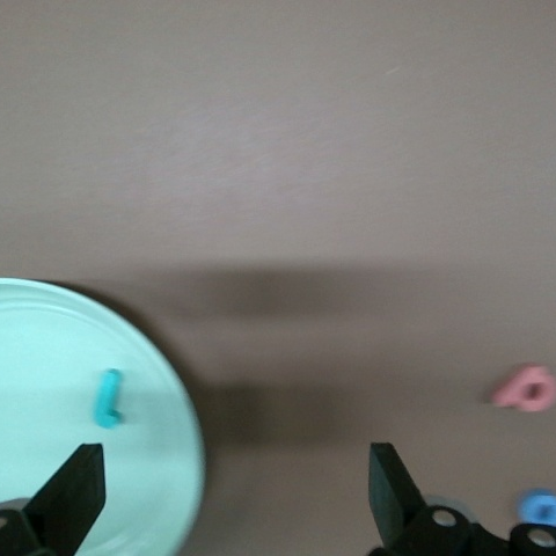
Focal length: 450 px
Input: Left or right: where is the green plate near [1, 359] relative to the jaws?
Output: Left.
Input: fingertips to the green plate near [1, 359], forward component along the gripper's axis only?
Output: 8.7 centimeters.
